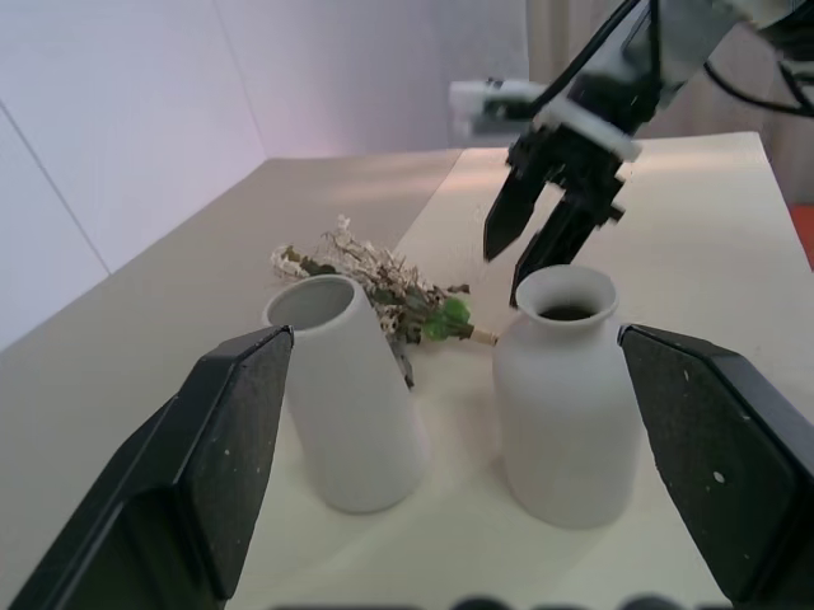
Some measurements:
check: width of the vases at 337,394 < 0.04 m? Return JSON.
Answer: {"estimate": false}
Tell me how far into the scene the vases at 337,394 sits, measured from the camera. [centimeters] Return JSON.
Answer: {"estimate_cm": 25.3}
